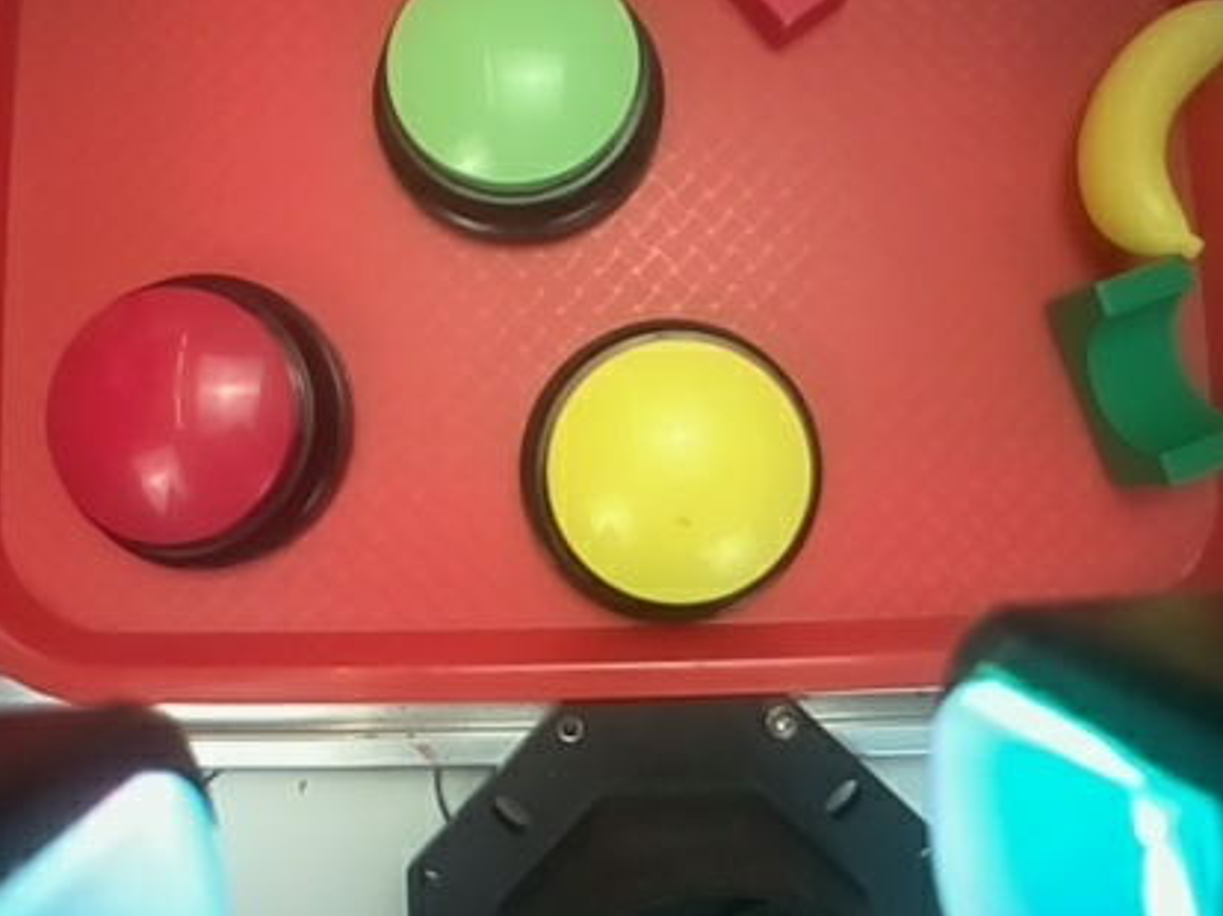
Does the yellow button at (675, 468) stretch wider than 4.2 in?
no
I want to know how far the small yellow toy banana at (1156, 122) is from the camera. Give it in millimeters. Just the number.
277
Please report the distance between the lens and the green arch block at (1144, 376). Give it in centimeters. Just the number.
28.1
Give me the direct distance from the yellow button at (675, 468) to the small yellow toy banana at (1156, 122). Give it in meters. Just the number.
0.176
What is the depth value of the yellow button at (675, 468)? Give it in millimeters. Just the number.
255
